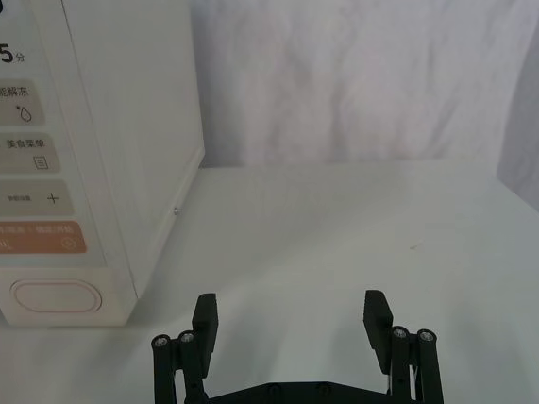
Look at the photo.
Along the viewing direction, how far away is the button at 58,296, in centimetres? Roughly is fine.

About 24 centimetres.

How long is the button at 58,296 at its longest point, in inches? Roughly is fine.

About 2 inches.

